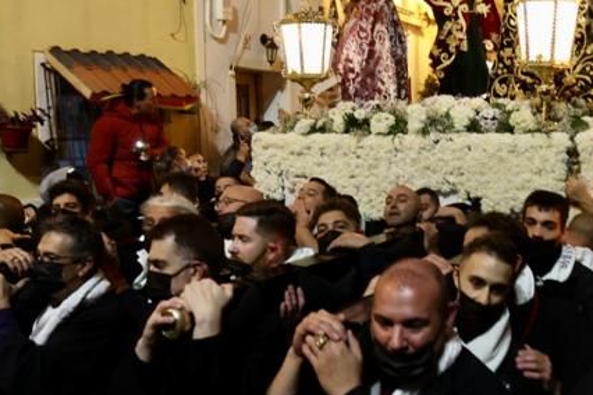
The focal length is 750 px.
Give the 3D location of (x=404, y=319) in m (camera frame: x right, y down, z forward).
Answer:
(0.33, 0.36, 2.22)

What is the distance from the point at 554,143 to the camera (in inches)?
210

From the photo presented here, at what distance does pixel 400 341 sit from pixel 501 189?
3.66 meters

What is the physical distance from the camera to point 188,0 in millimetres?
12441

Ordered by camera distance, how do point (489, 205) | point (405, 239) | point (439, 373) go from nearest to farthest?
point (439, 373) < point (405, 239) < point (489, 205)

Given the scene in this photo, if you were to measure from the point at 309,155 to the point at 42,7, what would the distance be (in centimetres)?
517

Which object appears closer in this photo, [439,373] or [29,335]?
[439,373]

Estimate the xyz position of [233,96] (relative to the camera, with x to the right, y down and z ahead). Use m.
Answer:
(-1.07, -1.80, 13.43)

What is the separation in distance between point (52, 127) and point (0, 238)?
18.2 feet

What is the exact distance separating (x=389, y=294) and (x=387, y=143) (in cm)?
398

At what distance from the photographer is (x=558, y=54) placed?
537 centimetres

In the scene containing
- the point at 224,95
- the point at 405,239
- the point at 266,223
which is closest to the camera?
the point at 266,223

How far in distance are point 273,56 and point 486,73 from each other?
6753mm

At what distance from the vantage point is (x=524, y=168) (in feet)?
17.9

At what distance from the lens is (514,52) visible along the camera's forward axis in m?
7.56

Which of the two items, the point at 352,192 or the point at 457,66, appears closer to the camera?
the point at 352,192

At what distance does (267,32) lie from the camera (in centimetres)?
1417

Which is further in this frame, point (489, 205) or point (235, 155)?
point (235, 155)

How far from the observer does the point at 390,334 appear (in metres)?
2.27

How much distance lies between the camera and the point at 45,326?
3.31 metres

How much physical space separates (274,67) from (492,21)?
6.51 m

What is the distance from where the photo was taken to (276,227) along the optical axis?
367cm

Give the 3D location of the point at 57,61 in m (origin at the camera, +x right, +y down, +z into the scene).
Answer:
(-2.93, -1.72, 9.83)
